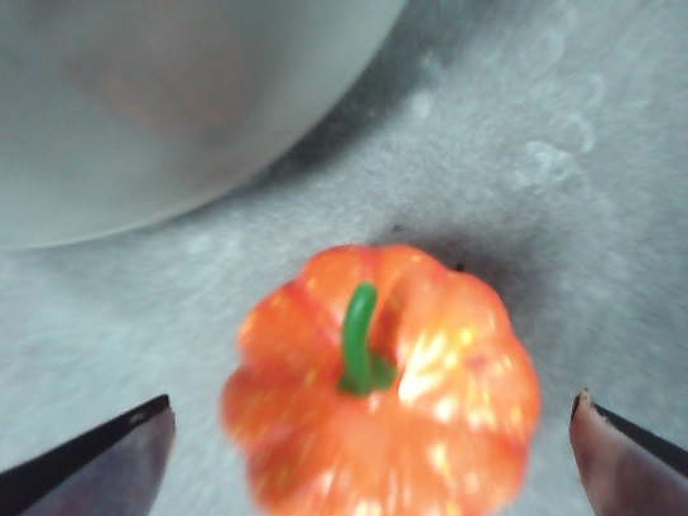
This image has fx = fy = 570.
left/right + up/down from the tool axis to the pumpkin
[centimetres] Format: JSON Use signs: + is right and up.
Answer:
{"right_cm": 0.1, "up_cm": 0.2}
Which way should you move, and how far in each direction, so you point directly at the green stem? [centimetres] Format: JSON Use signs: + is right and up.
Answer:
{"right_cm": -0.1, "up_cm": 1.0}
